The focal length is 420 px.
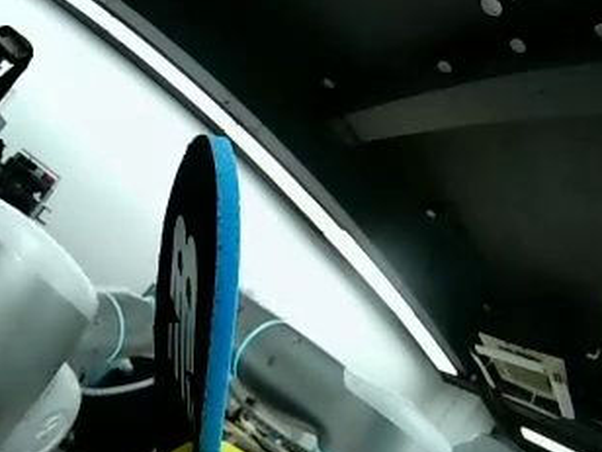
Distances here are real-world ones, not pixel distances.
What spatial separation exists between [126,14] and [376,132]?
1962 mm

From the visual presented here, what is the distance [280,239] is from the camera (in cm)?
358.6

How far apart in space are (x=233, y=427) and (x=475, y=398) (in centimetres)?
326.4

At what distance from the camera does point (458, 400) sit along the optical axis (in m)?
4.486

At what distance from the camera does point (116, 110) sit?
9.319 ft

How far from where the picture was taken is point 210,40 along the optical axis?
287.2cm

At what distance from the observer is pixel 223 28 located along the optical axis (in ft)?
9.559

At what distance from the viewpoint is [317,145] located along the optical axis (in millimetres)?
3354

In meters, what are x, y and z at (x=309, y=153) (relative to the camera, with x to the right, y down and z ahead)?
(0.083, -0.583, 3.319)

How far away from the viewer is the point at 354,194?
3548 mm

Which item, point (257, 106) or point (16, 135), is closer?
point (16, 135)

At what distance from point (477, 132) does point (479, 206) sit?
77.0 cm

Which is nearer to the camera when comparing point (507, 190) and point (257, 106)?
point (507, 190)

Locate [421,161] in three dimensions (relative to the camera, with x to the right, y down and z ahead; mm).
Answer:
(1004, -545, 3306)

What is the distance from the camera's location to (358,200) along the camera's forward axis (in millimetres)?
3570

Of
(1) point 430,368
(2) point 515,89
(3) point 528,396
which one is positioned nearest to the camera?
(2) point 515,89

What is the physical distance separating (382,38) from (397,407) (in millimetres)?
2544

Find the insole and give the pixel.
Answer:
(200, 298)
